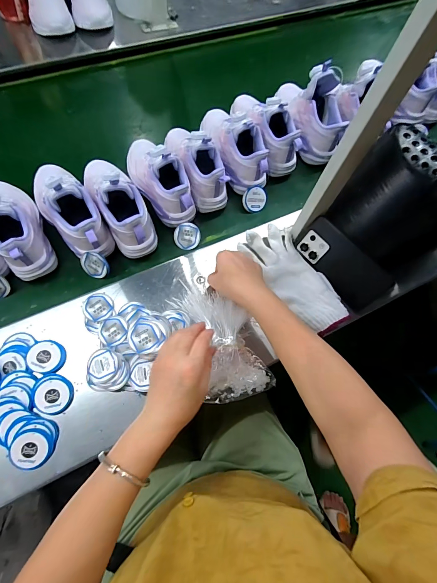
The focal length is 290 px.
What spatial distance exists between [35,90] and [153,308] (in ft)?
1.928

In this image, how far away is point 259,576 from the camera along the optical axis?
0.222m

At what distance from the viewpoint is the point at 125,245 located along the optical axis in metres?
0.502

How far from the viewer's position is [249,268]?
430 mm

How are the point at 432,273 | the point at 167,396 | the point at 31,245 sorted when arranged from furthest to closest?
the point at 432,273 → the point at 31,245 → the point at 167,396

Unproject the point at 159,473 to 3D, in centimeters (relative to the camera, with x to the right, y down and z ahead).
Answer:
(-10.3, 32.2, 49.0)

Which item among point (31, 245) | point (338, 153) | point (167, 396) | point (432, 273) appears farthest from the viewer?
point (432, 273)

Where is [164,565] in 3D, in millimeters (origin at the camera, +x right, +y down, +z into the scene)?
(-51, 260, 257)

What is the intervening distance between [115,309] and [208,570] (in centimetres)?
35.0

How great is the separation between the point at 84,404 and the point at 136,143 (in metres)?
0.479

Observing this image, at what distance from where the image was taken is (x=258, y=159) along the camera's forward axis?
55.0 cm

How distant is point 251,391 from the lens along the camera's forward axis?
0.421 meters

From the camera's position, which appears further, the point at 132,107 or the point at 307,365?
the point at 132,107

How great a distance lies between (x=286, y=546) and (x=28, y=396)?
14.32 inches

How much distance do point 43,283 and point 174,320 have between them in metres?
0.250

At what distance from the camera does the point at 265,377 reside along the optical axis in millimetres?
424

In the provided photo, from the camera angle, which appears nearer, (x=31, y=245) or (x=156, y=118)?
(x=31, y=245)

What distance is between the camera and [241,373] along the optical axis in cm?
42.4

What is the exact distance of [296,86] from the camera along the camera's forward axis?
693 millimetres

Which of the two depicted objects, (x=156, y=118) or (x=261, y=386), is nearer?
(x=261, y=386)

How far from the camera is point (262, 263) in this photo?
0.521 m

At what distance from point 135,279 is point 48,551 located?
0.361 m

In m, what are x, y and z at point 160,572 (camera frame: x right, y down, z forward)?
(-0.053, 0.260, 0.251)
